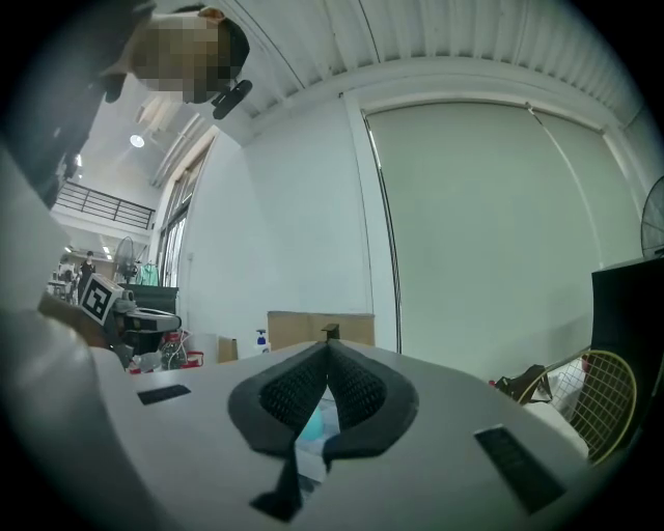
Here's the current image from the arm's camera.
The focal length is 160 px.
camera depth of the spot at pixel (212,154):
175.8 cm.
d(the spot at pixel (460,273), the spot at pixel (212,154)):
319.0 cm.
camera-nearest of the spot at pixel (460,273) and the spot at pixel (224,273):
The spot at pixel (460,273).
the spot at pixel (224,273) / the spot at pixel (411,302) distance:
131.0 cm.
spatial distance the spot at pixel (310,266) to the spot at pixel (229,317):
78.6 cm.
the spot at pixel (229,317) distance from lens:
102.0 cm.
